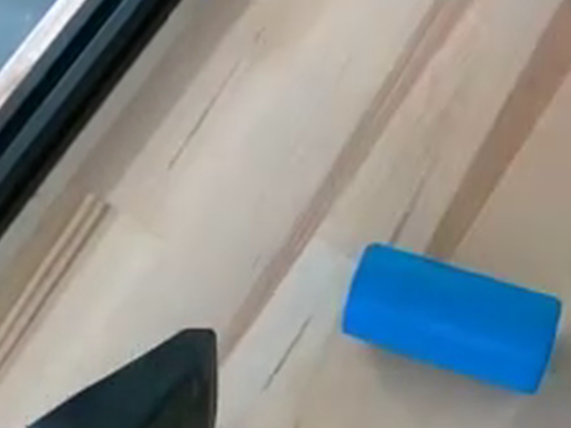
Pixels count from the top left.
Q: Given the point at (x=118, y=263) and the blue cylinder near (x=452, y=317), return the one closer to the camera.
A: the blue cylinder near (x=452, y=317)
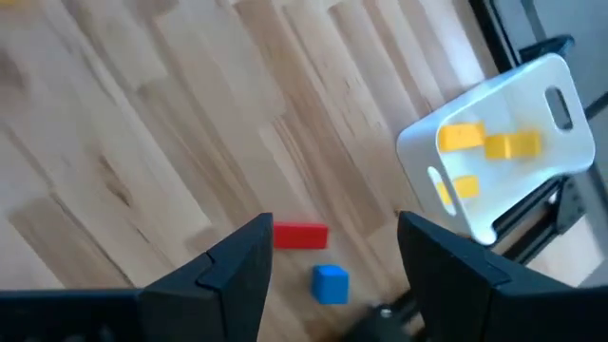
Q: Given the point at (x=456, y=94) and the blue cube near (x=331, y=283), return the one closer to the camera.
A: the blue cube near (x=331, y=283)
